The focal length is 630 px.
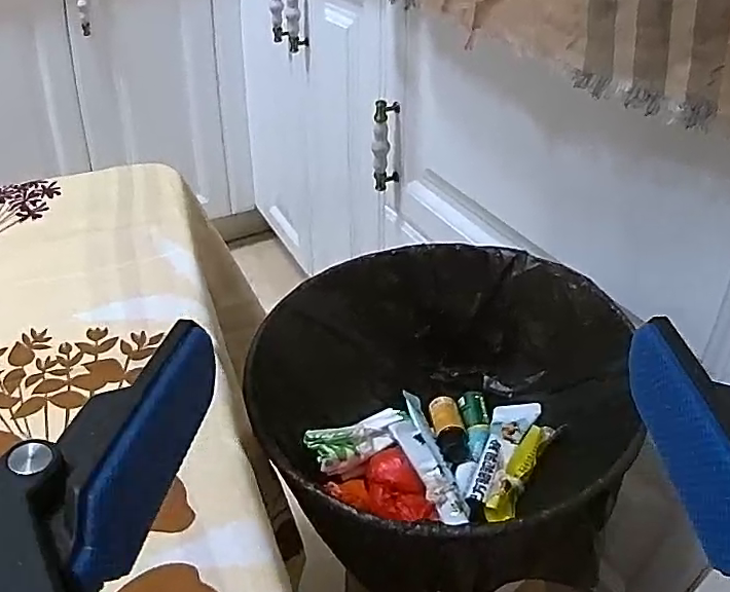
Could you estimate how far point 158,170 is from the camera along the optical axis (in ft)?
1.552

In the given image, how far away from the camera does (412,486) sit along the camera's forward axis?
0.442 m

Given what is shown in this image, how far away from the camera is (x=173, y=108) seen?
1205 mm

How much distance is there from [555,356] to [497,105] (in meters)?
0.238

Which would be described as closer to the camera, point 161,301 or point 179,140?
point 161,301

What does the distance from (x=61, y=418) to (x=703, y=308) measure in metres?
0.422

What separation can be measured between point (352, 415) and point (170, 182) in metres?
0.223

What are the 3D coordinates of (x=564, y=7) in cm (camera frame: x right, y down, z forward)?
(13.2, -18.8, 37.3)

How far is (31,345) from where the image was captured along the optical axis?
1.034 feet

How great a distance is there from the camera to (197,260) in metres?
0.380

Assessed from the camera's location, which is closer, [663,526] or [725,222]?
[725,222]

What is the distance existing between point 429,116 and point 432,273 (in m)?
0.228

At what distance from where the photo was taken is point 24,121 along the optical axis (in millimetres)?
1066

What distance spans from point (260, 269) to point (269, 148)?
291mm

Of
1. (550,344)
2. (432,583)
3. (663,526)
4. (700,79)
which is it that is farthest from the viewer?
(663,526)

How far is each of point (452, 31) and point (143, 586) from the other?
545 millimetres

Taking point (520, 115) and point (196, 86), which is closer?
point (520, 115)

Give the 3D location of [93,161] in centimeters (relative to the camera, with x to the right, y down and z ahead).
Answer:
(-55.9, -24.9, 118.9)

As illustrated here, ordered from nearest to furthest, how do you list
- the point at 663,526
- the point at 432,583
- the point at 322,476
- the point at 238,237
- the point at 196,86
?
the point at 432,583 → the point at 322,476 → the point at 663,526 → the point at 196,86 → the point at 238,237

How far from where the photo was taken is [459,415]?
50.3cm

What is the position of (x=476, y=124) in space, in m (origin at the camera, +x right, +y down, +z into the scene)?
(0.109, -0.167, 0.597)

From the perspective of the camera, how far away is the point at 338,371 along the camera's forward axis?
1.603ft

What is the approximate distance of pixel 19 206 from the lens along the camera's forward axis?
0.430m
